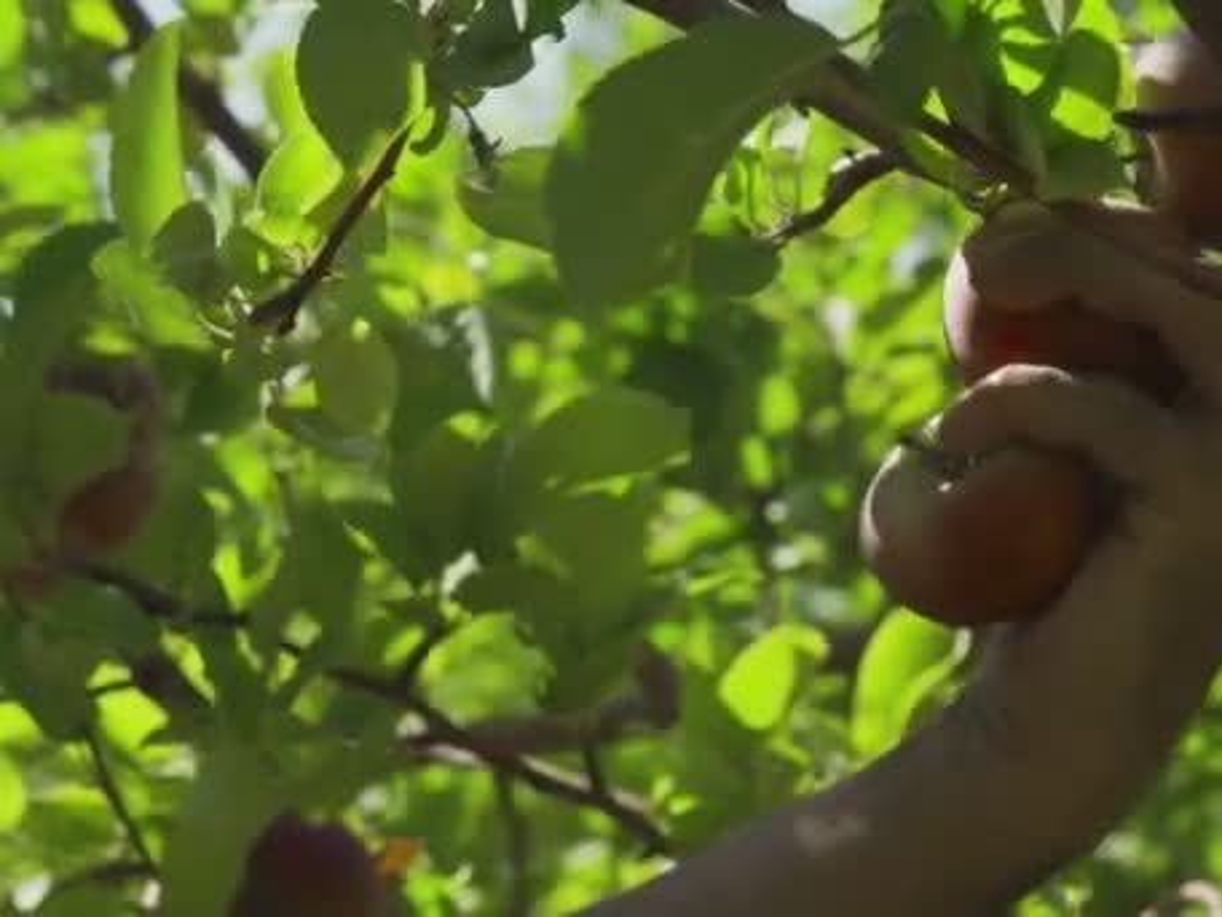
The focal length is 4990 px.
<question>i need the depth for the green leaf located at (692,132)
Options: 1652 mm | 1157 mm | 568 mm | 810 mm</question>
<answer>1157 mm</answer>
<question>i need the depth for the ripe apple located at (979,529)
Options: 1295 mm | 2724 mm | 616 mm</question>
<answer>1295 mm</answer>
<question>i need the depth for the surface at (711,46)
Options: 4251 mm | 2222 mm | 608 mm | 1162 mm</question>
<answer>1162 mm</answer>
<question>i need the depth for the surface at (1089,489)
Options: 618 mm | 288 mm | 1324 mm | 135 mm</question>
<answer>1324 mm</answer>
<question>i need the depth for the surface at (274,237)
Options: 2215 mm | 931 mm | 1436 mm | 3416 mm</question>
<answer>1436 mm</answer>
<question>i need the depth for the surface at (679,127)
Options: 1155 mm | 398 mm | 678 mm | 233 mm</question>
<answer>1155 mm</answer>
